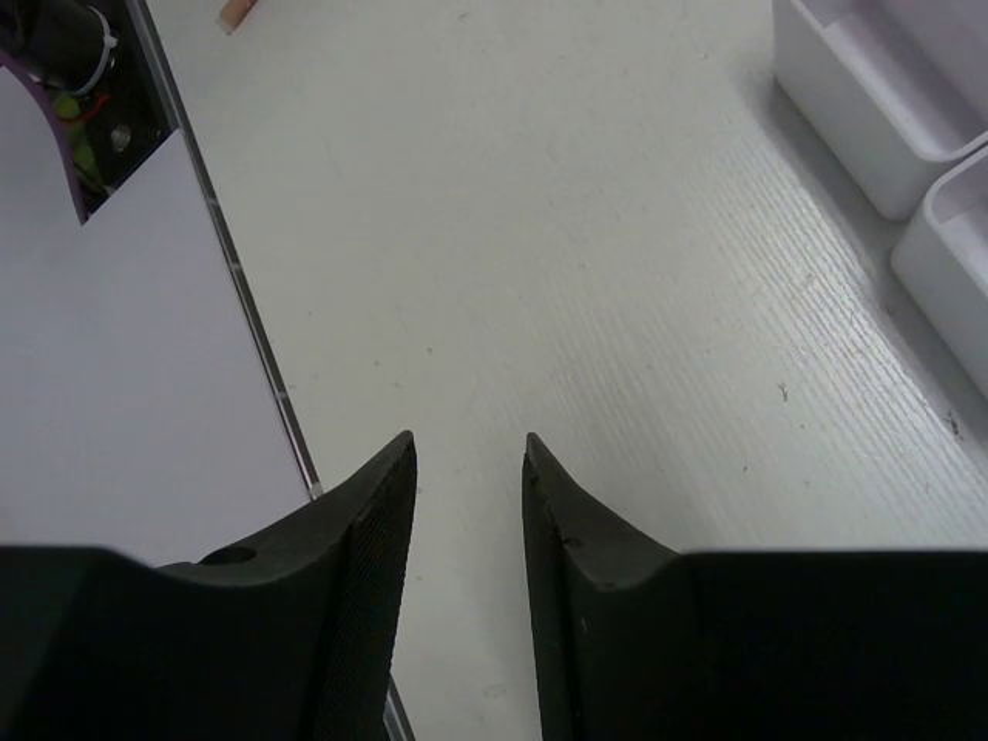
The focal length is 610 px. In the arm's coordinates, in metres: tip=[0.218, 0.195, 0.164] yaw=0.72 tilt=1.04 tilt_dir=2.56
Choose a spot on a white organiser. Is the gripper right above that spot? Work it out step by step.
White organiser: at (886, 76)
Going straight down, the gripper lands at: (612, 442)
Gap right in the image ≈ 0.118 m
Gap up in the image ≈ 0.151 m
Image right, in the arm's axes = (cos(yaw), sin(yaw)) = (cos(0.72), sin(0.72)) = (0.752, 0.659)
Image up, in the arm's axes = (-sin(yaw), cos(yaw)) = (-0.659, 0.752)
Move = gap right × image right + gap up × image up = 0.118 × (0.752, 0.659) + 0.151 × (-0.659, 0.752) = (-0.011, 0.191) m
New position = tip + move = (0.218, 0.195) + (-0.011, 0.191) = (0.207, 0.386) m
Distance to move = √((-0.011)² + 0.191²) = 0.191 m
Lined up (within 0.02 m)? 0.191 ≥ 0.02, so no
